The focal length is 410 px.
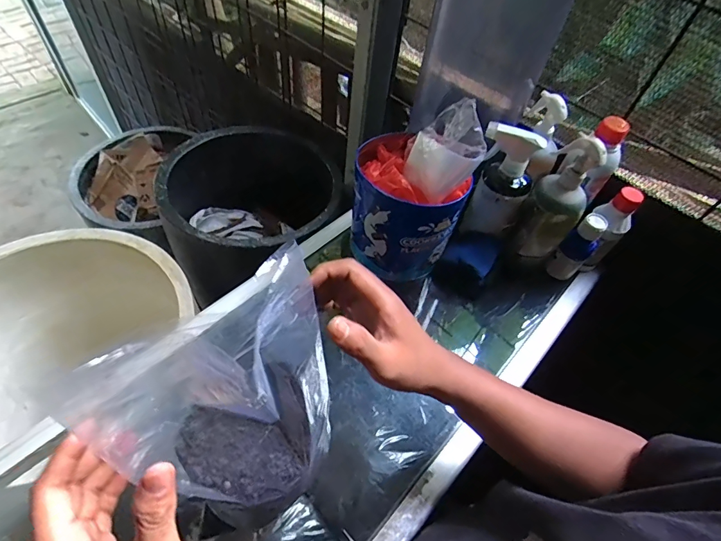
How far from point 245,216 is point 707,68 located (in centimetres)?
105.0

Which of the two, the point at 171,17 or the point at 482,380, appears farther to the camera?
the point at 171,17

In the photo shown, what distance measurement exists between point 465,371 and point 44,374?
1.083 m

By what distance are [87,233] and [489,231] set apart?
0.794 meters

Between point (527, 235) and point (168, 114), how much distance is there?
1610 millimetres

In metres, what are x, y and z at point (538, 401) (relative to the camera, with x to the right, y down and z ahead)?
(0.167, 0.123, 0.381)

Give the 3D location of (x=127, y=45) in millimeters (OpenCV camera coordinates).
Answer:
(-917, -886, 1598)

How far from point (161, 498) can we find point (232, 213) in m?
1.028

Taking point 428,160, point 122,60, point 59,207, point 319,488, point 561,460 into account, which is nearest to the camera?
point 561,460

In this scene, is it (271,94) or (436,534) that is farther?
(271,94)

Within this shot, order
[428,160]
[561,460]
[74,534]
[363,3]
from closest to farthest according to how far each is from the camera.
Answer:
[74,534] < [561,460] < [428,160] < [363,3]

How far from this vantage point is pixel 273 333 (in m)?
0.284

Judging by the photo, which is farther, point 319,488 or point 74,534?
point 319,488

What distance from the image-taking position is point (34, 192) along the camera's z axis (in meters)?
1.951

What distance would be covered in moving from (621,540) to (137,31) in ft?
6.063

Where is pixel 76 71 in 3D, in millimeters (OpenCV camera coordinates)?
(-1596, -1116, 2279)

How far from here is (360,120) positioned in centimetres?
81.3

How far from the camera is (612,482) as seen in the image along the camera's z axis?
358mm

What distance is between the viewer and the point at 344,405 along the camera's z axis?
23.65 inches

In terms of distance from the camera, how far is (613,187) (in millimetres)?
558

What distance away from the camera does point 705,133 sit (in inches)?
19.71

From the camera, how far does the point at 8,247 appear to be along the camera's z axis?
31.65 inches

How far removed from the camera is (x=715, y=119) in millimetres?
485
